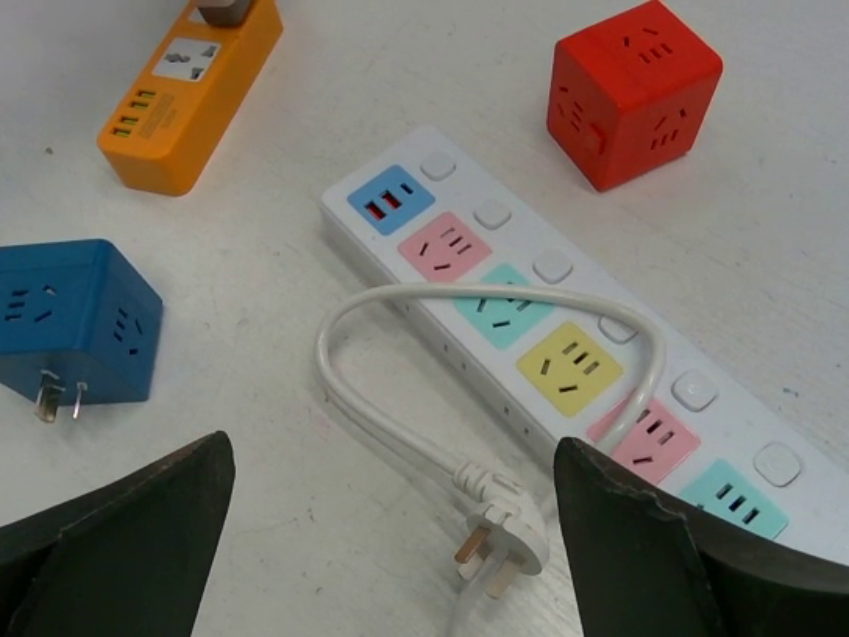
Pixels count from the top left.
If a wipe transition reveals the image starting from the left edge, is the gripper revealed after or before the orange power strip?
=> after
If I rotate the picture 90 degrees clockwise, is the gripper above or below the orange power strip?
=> below
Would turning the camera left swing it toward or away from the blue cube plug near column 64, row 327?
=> toward
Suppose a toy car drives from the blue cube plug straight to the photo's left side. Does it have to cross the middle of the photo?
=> no
